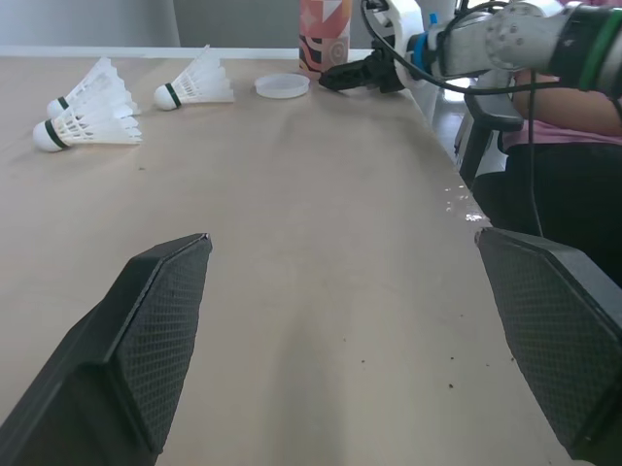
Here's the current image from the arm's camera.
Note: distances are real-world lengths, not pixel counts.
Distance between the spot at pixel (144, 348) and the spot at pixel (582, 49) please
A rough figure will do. approximately 36 centimetres
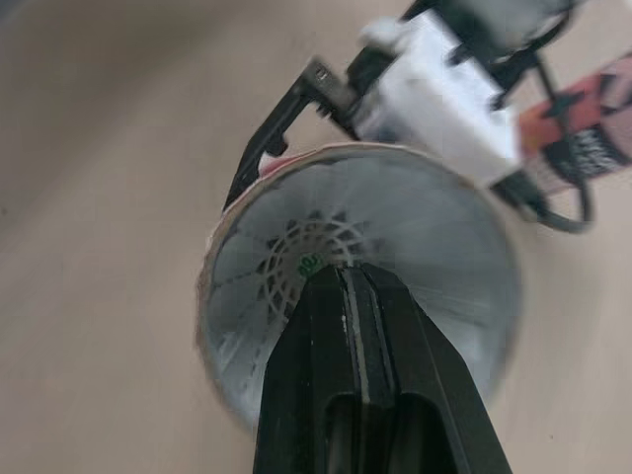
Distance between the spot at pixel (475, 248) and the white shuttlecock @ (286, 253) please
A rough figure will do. approximately 5 centimetres
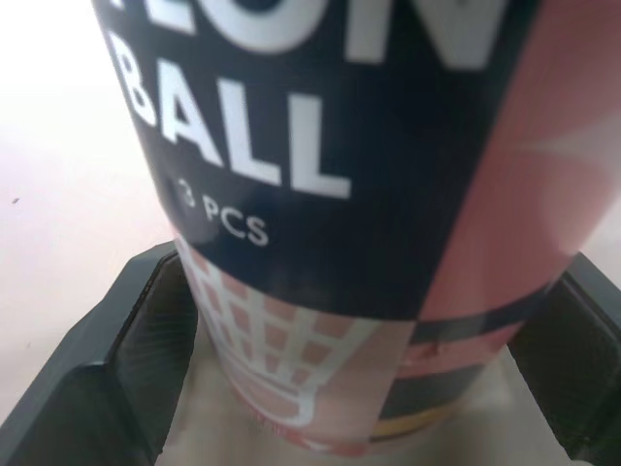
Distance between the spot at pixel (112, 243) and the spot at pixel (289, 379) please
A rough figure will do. approximately 7 centimetres
